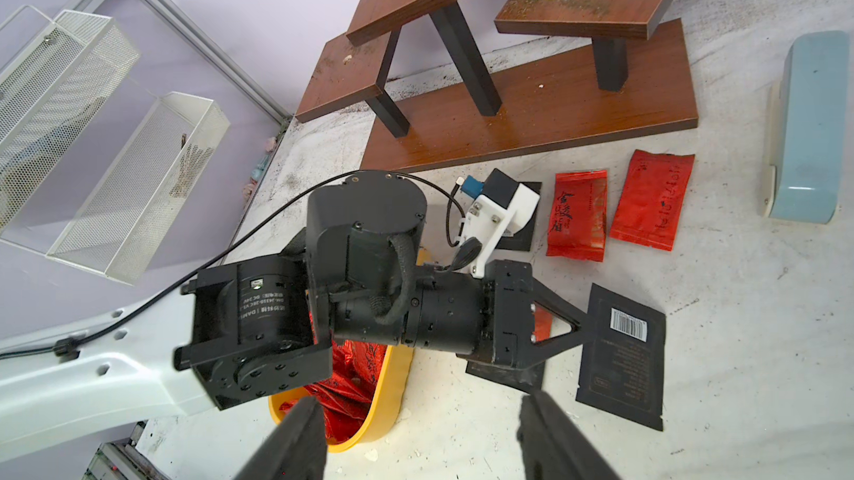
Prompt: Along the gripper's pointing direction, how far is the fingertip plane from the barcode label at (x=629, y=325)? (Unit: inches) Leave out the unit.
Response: 7.0

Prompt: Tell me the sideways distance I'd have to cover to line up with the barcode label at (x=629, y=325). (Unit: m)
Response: right by 0.186

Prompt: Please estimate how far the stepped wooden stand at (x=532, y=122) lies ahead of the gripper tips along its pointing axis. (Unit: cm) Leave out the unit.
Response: 40.9

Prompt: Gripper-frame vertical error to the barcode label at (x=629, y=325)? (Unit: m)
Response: down by 0.138

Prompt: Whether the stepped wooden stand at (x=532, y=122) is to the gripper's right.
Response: Yes

